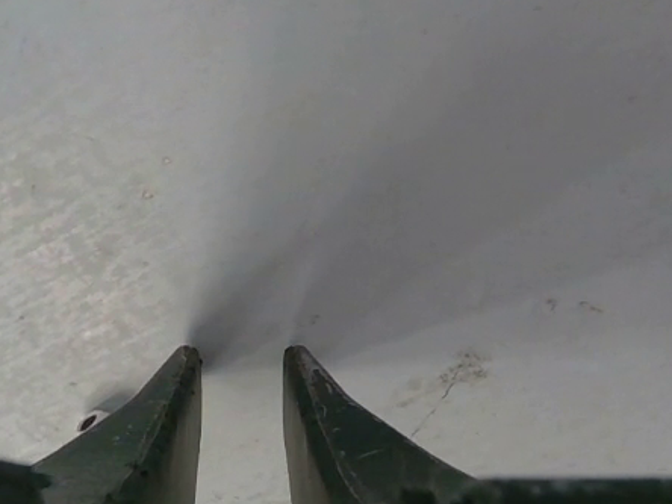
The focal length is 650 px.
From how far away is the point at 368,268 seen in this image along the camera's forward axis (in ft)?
0.459

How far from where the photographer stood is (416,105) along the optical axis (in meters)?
0.123

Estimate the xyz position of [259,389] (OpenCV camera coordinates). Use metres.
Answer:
(-0.018, 0.033, 0.153)

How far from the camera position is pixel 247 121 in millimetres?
121

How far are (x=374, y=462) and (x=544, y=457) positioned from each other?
10.8 cm

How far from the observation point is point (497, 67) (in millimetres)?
122

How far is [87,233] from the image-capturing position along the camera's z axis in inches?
5.06

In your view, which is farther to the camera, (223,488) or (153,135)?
(223,488)

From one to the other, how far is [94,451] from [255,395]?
0.074 metres

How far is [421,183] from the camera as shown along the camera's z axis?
13.1 cm

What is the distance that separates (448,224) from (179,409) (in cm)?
6.5

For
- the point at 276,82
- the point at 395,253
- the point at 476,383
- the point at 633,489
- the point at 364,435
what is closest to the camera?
the point at 633,489

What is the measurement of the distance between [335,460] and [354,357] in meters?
0.070

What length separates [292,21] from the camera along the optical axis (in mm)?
114

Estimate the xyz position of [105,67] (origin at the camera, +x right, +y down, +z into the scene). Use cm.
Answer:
(-4.1, -3.3, 11.3)

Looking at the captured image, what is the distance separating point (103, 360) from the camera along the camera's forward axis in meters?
0.144

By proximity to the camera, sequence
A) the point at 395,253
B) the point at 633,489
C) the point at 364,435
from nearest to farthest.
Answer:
the point at 633,489
the point at 364,435
the point at 395,253

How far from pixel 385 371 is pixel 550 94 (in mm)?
69

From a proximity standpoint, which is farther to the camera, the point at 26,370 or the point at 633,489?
the point at 26,370

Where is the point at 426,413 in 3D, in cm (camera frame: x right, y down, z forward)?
(2.1, 4.0, 16.2)

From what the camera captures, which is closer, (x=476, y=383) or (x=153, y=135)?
(x=153, y=135)

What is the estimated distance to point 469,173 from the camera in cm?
13.2
